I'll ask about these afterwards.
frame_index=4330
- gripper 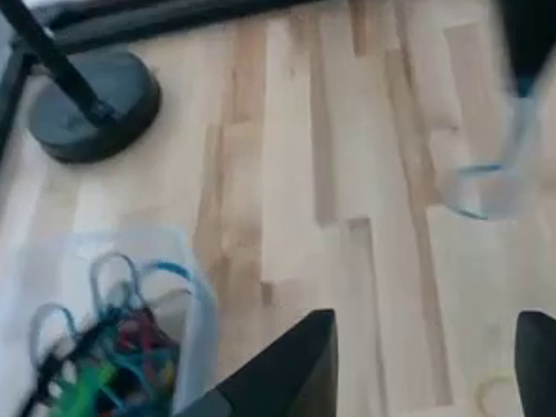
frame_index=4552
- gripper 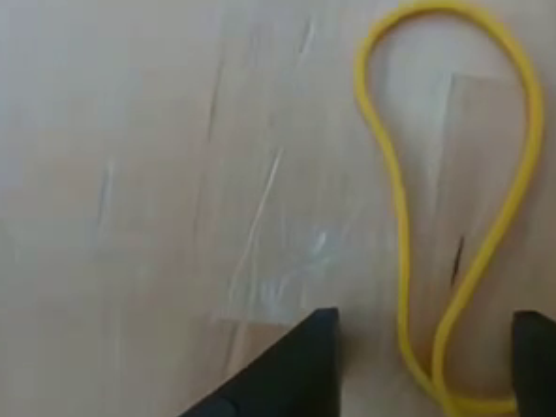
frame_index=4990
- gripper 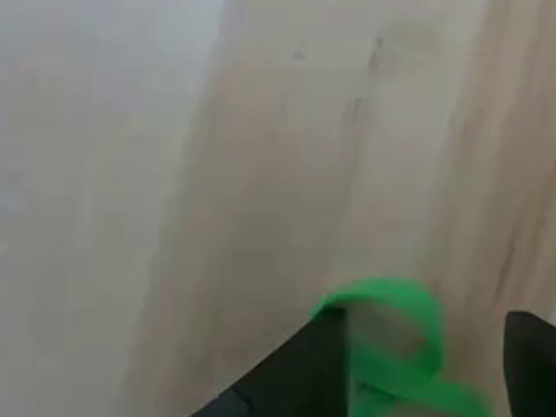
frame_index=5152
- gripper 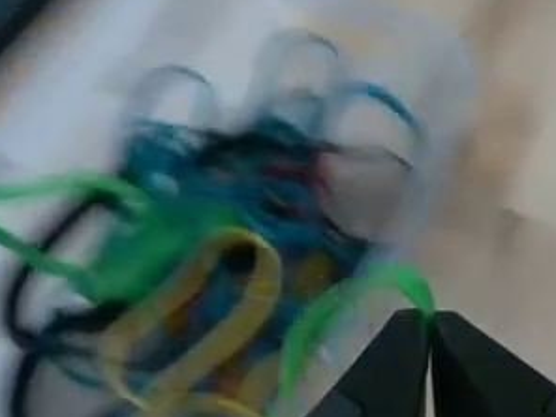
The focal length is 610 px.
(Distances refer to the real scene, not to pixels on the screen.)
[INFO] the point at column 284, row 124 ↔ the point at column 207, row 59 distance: 9.7 centimetres
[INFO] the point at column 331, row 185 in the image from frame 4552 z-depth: 10.7 centimetres
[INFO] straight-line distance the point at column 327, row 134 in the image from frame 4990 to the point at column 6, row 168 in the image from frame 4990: 5.0 centimetres
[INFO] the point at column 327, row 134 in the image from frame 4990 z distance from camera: 10.5 centimetres
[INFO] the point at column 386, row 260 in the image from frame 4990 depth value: 10.9 centimetres
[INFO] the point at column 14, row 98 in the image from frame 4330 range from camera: 68.4 centimetres
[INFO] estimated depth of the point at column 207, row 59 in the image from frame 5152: 33.1 centimetres
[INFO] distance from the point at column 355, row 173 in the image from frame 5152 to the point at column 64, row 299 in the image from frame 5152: 13.2 centimetres
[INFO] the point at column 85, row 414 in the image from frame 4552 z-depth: 11.4 centimetres
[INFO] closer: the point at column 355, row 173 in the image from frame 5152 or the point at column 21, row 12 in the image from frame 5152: The point at column 355, row 173 in the image from frame 5152
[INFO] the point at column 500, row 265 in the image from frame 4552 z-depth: 10.3 centimetres
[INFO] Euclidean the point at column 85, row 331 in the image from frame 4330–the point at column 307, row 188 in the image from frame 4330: 19.8 centimetres
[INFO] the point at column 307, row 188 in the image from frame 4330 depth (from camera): 50.8 centimetres
